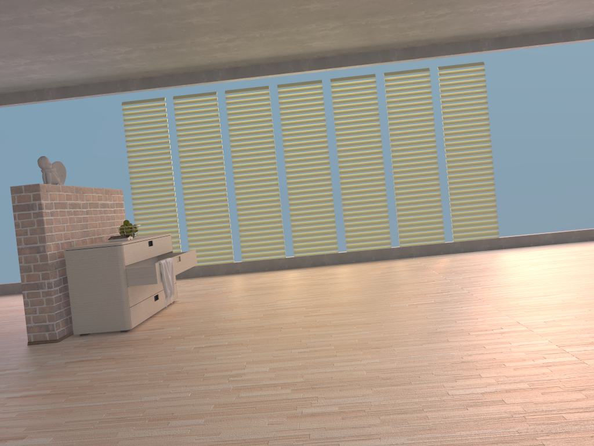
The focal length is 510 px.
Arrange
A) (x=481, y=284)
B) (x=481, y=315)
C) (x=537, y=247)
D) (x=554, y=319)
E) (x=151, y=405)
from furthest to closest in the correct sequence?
1. (x=537, y=247)
2. (x=481, y=284)
3. (x=481, y=315)
4. (x=554, y=319)
5. (x=151, y=405)

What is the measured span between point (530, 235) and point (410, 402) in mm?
4852

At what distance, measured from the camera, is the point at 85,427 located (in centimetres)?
192

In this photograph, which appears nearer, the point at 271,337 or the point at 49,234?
the point at 271,337

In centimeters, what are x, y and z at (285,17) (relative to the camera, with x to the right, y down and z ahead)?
(-11, -188, 471)

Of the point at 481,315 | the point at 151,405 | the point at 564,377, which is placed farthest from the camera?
the point at 481,315

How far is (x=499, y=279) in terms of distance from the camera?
412cm

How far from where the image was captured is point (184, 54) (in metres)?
5.50

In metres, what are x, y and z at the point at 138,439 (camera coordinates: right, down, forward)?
(-0.54, 0.74, 1.76)

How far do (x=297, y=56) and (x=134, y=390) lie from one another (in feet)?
15.1

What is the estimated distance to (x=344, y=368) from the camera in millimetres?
2300

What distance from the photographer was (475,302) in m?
3.38

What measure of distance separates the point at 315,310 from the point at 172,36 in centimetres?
302

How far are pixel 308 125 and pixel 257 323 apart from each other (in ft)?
11.1

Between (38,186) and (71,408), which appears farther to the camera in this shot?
(38,186)

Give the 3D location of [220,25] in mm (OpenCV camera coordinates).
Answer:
(-705, -1821, 4756)

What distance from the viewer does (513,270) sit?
14.8ft

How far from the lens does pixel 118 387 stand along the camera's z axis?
2.36 metres

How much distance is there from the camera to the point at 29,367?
2853 millimetres

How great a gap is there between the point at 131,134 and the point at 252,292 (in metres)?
2.86

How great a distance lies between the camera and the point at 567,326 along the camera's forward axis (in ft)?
8.57

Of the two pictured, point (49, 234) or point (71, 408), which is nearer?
point (71, 408)

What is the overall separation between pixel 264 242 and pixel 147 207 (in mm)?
1507
